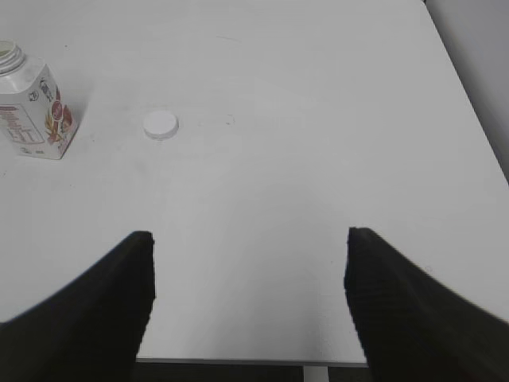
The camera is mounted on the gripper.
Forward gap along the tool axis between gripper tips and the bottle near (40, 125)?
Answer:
Around 11.3 in to go.
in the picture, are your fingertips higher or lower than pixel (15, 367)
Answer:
The fingertips are higher in the picture.
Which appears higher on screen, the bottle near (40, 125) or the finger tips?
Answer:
The bottle near (40, 125) is higher in the image.
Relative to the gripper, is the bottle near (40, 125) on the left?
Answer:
Yes
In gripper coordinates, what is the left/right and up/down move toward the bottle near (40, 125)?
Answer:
It's 8.2 in to the left and 1.7 in down.
